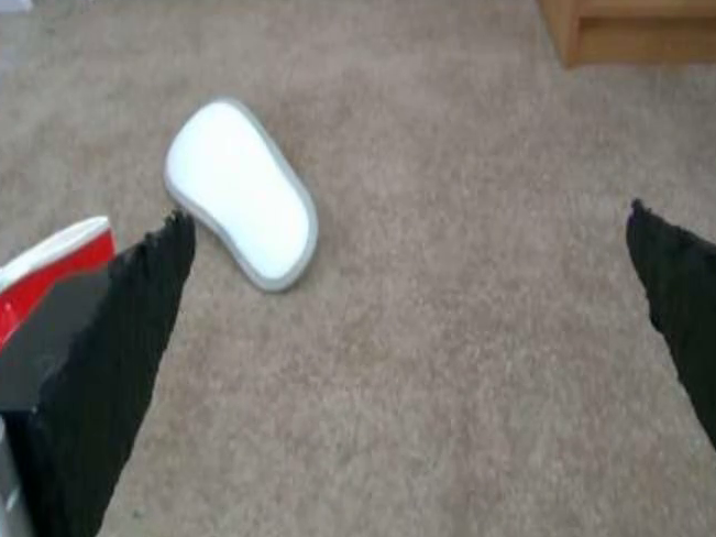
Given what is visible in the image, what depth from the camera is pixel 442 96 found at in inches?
29.29

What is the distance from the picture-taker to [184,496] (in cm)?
40.0

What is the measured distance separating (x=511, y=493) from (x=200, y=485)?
22.7cm

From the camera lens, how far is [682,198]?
0.573 meters

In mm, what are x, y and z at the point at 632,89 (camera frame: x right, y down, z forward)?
(383, -186, 725)

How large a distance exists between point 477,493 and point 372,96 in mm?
482

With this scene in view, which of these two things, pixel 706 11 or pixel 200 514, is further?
pixel 706 11

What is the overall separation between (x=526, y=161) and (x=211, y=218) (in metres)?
0.366

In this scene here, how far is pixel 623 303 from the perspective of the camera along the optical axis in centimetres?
48.6

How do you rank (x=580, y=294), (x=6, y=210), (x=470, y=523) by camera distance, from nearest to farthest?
(x=470, y=523) → (x=580, y=294) → (x=6, y=210)

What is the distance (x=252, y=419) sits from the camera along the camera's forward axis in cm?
43.7

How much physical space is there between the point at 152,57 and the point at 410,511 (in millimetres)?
732

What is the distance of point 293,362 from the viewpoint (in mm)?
471

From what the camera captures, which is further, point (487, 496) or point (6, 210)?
point (6, 210)

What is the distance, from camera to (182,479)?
0.409 m

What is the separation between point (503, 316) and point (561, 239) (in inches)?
4.43

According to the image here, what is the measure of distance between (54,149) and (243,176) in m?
0.321

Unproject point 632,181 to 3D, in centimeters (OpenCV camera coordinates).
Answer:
(31.4, -7.5, 59.9)

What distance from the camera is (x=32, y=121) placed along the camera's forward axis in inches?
30.28

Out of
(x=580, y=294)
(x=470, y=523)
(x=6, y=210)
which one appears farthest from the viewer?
(x=6, y=210)

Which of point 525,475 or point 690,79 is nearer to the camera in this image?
point 525,475

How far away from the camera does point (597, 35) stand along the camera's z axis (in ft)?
2.472

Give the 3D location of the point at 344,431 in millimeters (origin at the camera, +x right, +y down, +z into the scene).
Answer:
(-10, 95, 424)
